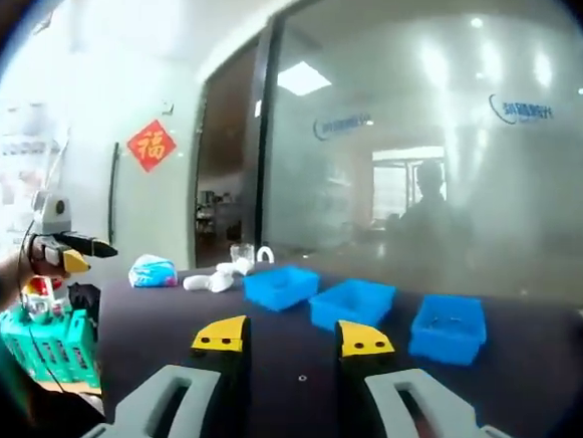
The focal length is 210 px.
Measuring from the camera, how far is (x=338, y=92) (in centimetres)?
69.2

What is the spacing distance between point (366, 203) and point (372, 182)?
0.229 feet

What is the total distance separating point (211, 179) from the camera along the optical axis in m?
1.527

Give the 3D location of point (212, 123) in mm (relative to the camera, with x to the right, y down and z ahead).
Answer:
(-648, -779, 1523)

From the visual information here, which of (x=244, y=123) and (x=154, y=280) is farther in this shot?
(x=244, y=123)

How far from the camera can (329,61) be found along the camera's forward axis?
0.707 m

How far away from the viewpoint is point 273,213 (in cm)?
94.8

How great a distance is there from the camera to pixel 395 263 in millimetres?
577

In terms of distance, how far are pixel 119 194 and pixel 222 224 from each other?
35.43 inches

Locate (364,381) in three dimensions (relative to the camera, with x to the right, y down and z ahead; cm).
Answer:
(2.4, 5.4, 5.2)

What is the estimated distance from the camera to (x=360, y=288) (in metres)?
0.451

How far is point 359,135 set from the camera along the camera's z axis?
647mm

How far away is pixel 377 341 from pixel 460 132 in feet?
2.058

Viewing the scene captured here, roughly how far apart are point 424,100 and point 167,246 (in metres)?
1.860

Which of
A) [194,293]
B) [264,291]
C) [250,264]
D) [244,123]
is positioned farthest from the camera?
[244,123]

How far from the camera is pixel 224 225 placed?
144.4cm

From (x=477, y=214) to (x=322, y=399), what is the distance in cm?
55.6

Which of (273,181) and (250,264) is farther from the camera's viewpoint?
(273,181)

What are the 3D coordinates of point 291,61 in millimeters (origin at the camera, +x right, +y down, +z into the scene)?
(-6, -789, 858)

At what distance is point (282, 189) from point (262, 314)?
1.967ft

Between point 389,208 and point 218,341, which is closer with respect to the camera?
point 218,341

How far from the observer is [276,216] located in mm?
936

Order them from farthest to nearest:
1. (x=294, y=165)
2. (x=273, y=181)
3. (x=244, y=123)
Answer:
(x=244, y=123)
(x=273, y=181)
(x=294, y=165)
